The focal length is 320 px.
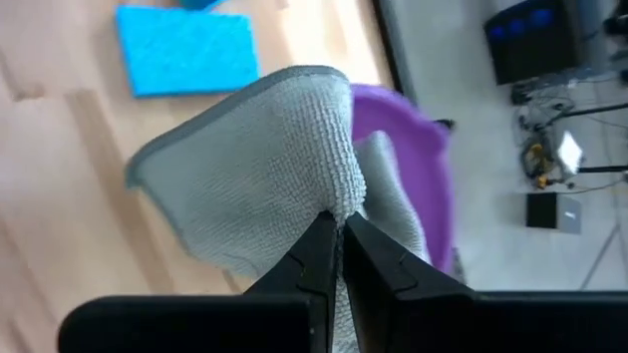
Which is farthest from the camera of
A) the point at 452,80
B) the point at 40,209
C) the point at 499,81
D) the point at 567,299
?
the point at 499,81

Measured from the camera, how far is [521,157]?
8.450 ft

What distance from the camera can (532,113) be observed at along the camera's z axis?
8.767 feet

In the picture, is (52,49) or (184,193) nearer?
(184,193)

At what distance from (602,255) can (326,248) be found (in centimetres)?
470.2

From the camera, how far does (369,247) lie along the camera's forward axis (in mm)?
78

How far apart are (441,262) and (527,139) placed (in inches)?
116.53

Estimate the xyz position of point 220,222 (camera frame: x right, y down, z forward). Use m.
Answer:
(-0.040, 0.020, 0.138)

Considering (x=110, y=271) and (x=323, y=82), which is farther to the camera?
(x=110, y=271)

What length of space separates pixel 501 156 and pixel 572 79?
666 millimetres

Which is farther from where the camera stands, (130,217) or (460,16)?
(460,16)

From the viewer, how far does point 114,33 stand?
239 mm

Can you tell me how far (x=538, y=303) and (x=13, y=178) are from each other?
0.281 metres

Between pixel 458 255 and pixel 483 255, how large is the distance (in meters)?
0.315

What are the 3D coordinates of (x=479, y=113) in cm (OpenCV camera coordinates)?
(115.2, -43.9, 224.0)

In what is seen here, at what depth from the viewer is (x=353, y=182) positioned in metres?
0.106

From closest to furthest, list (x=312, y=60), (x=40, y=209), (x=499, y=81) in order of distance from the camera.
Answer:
(x=40, y=209), (x=312, y=60), (x=499, y=81)

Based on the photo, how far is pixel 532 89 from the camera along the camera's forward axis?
96.83 inches

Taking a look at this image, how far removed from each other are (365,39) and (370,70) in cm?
3.8

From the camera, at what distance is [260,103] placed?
122mm

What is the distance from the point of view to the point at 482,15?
7.626 ft

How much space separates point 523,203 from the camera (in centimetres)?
255.5

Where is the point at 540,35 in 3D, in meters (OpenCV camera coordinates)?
(1.461, -0.908, 2.067)
